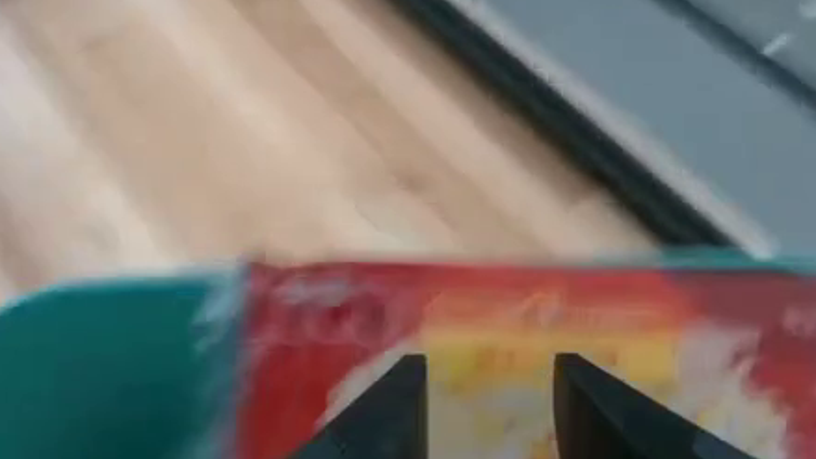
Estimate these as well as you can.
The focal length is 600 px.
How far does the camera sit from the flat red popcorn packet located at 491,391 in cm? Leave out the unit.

13.9

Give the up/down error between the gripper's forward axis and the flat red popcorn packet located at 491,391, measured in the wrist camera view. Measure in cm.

down 1.9

